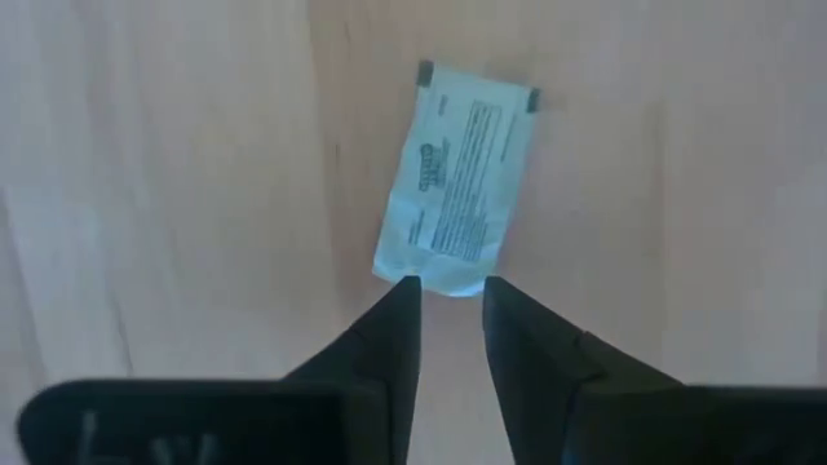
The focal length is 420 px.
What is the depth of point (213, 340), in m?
0.128
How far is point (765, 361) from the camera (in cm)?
12.5
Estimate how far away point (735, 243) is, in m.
0.119
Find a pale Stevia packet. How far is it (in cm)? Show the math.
Pixel: (455, 191)
Opposite edges: (431, 289), (481, 77)
Size in the image = √((481 - 431)² + (289 - 77)²) = 218 px
Real size ≈ 6.0 cm
Depth = focal length × real size / size in the image = 420 × 6.0 / 218 = 11.6 cm
